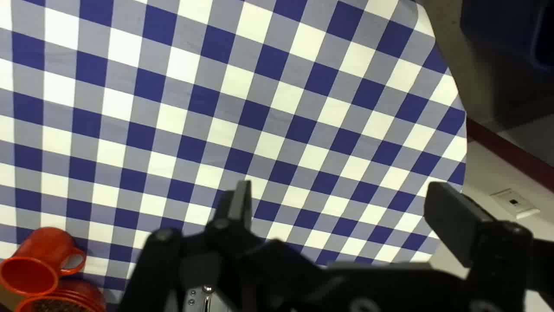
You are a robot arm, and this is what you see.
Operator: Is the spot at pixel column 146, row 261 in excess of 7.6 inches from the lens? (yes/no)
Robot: No
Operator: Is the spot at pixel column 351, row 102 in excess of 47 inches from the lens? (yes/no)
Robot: No
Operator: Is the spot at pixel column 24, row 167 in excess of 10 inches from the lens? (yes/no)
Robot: Yes
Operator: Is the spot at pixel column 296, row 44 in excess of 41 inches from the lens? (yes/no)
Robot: No
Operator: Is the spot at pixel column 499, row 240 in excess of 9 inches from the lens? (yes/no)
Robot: No
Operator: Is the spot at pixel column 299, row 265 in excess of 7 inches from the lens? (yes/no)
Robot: No
